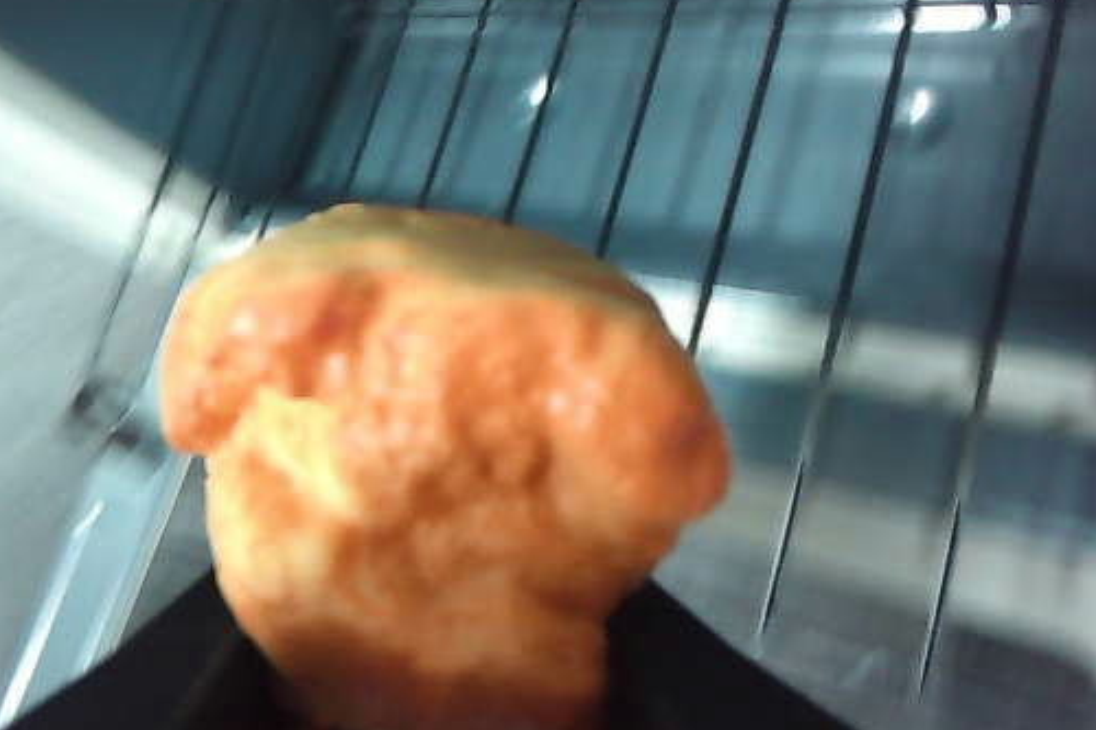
the golden-orange bread at (454, 426) depth estimate	79 mm
the golden-orange bread at (454, 426) physical width	46 mm
